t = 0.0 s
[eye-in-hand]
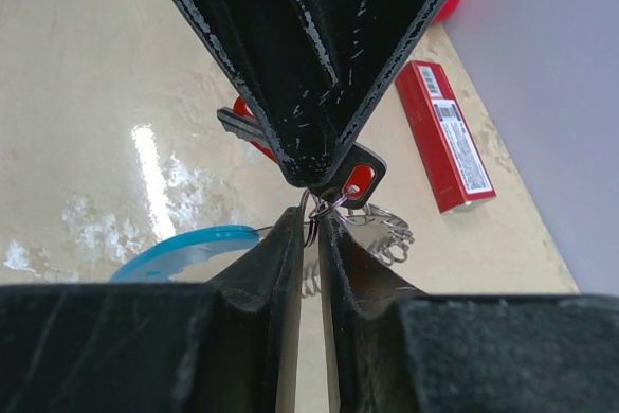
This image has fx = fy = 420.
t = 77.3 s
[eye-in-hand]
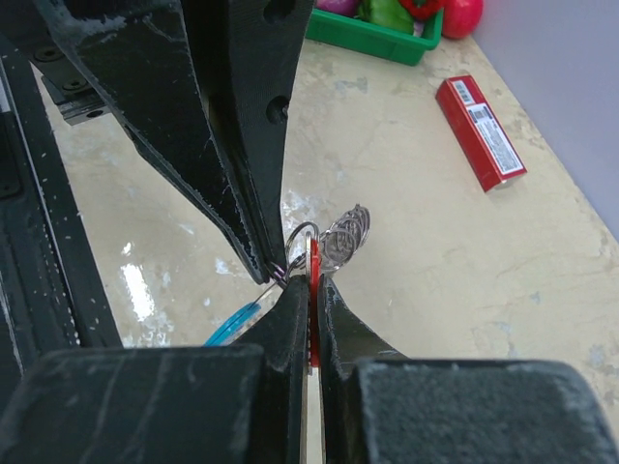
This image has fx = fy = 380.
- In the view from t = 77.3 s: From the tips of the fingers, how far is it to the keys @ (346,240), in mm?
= 40
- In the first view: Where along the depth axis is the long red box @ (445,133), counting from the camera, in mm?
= 477
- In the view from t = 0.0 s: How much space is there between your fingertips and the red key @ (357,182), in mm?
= 29
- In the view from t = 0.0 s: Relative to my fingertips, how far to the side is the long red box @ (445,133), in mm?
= 152 right
